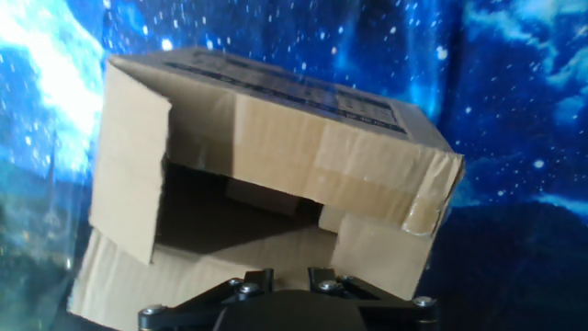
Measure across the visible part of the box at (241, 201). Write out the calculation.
Real size ≈ 21.0 cm
Endpoints: (93, 178), (436, 232)
Size in pixels = √((436 − 93)² + (232 − 178)²) = 347 px
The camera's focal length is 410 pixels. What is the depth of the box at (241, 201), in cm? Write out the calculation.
Distance from the camera = focal length × real size / size in pixels = 410 × 21.0 / 347 = 24.8 cm
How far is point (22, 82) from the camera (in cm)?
38.3
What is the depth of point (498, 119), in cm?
36.5
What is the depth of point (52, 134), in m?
0.398
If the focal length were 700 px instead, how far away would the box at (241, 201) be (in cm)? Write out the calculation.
Distance from the camera = focal length × real size / size in pixels = 700 × 21.0 / 347 = 42.4 cm
